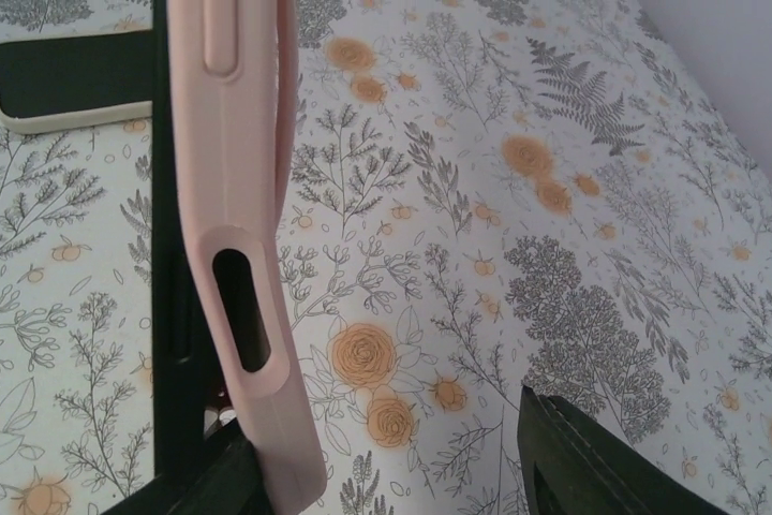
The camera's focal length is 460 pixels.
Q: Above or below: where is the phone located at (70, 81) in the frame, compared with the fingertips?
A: Above.
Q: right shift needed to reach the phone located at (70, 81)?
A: No.
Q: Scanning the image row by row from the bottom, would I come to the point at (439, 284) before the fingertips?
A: No.
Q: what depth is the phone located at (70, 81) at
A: About 29.6 cm.
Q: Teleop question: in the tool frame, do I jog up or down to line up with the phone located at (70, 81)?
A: Up.
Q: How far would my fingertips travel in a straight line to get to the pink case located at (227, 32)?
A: About 7.7 cm.
